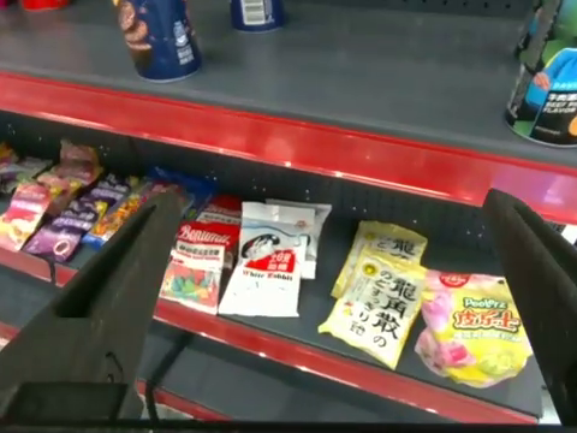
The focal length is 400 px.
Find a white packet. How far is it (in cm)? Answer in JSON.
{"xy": [265, 284], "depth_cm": 69.8}
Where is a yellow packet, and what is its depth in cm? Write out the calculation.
Pixel: (376, 308)
Edge pixels: (346, 287), (413, 320)
Span in pixels = sqrt((413 - 346)^2 + (320 - 287)^2) = 75 px
Actual span ≈ 12.2 cm
Distance = focal length * actual span / span in pixels = 400 * 12.2 / 75 = 65.1 cm
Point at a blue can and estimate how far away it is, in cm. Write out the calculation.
Pixel: (154, 24)
Edge pixels: (128, 46), (190, 27)
Span in pixels = sqrt((190 - 128)^2 + (46 - 27)^2) = 65 px
Actual span ≈ 5.9 cm
Distance = focal length * actual span / span in pixels = 400 * 5.9 / 65 = 36.3 cm
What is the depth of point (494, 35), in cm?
45.8
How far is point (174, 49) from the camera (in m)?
0.368
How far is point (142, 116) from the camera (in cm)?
38.4
